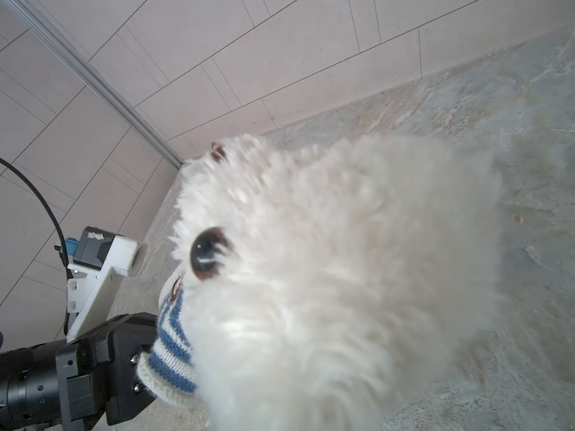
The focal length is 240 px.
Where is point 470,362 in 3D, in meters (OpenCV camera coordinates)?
(0.173, 0.131, 0.234)

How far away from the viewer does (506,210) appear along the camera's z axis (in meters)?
0.296

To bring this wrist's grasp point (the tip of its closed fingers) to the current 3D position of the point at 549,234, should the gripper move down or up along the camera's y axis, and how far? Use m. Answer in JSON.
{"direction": "up", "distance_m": 0.038}

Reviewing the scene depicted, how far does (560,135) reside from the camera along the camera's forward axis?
12.48 inches

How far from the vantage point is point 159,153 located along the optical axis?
80.0 cm

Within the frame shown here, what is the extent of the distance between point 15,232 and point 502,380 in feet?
2.754

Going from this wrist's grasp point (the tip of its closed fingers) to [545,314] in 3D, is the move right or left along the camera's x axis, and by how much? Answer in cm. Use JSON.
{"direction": "right", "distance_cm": 24.2}

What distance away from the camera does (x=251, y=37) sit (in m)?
0.513

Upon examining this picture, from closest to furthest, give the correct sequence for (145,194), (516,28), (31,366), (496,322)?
(31,366), (496,322), (516,28), (145,194)

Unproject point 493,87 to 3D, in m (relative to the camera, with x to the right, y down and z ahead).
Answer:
(0.307, -0.177, 0.399)

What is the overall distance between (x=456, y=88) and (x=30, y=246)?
89.9 centimetres

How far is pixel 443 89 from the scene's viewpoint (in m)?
0.445

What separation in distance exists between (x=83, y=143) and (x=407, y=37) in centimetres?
77.8

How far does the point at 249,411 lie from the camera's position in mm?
58

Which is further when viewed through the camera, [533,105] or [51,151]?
[51,151]

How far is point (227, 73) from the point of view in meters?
0.581

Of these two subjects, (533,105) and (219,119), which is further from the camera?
(219,119)

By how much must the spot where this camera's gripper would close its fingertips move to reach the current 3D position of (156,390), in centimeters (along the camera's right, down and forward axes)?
(-6.6, 3.6, 3.6)

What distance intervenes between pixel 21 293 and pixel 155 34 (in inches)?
24.01

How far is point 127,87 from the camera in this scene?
0.665 m

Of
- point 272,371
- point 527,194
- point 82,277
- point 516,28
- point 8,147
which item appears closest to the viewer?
point 272,371

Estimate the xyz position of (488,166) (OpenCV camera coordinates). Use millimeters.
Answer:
(252, -57, 329)

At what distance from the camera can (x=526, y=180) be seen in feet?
0.999

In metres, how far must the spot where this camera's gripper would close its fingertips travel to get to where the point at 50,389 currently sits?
0.196

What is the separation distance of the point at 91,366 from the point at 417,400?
11.28 inches

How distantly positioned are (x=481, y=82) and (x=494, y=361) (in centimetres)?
38.7

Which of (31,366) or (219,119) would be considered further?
(219,119)
